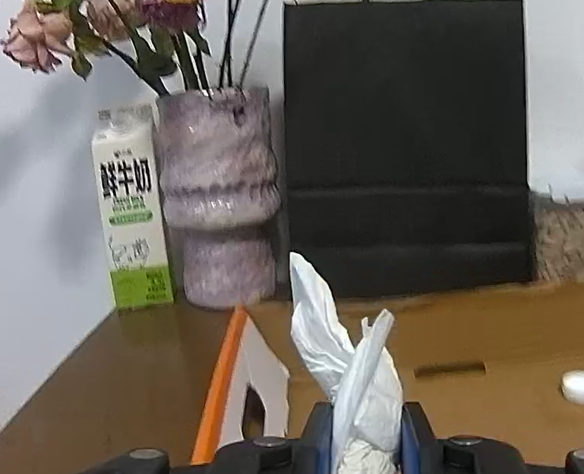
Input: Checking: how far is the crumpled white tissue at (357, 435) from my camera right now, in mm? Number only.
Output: 129
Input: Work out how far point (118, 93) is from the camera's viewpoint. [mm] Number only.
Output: 711
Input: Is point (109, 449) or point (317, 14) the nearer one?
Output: point (109, 449)
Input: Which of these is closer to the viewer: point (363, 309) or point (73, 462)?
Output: point (73, 462)
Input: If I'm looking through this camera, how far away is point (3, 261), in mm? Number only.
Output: 796
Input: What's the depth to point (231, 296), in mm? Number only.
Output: 635
